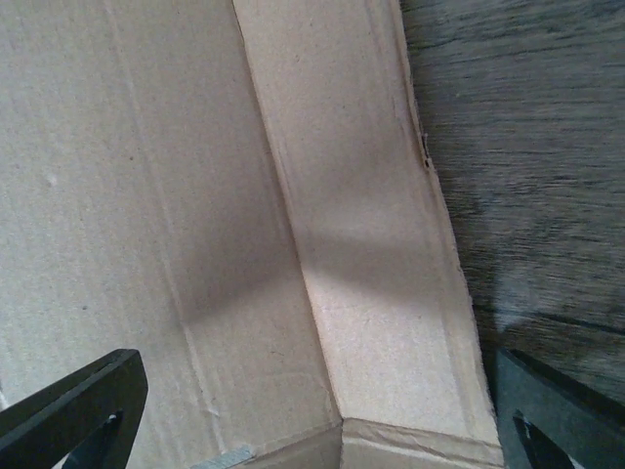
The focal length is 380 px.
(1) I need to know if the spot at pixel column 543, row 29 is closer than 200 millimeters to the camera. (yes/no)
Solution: Yes.
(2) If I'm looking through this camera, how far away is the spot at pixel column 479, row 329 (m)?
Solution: 0.099 meters.
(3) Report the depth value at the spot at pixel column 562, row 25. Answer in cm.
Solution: 7.6 centimeters.
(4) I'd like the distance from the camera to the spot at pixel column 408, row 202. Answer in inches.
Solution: 3.8 inches.
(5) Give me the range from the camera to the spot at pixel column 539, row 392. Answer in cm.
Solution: 7.4 centimeters.
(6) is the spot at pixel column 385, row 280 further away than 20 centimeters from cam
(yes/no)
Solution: No.
